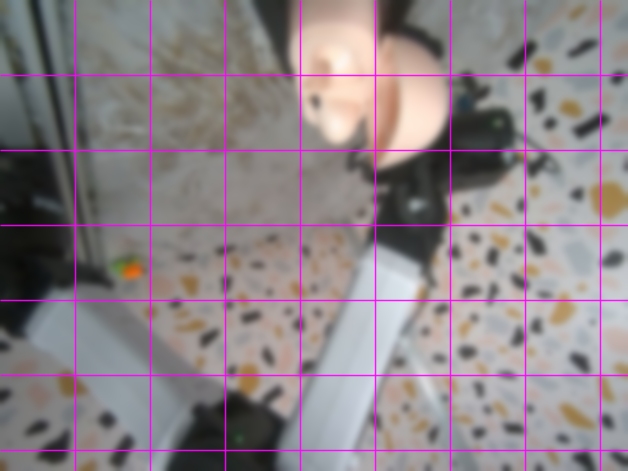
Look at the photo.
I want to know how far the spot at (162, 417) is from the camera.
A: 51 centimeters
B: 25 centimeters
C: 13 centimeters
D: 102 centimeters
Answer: B
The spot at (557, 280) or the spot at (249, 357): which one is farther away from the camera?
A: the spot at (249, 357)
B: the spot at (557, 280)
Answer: A
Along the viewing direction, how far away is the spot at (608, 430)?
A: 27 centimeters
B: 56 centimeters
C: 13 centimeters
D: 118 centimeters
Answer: B
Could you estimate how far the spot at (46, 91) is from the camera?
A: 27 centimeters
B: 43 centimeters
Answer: A
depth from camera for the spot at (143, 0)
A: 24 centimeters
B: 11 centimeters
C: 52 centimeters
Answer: A
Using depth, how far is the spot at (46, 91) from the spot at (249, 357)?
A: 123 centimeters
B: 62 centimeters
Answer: B
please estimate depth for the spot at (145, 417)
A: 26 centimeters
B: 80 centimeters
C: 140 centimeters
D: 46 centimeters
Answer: A
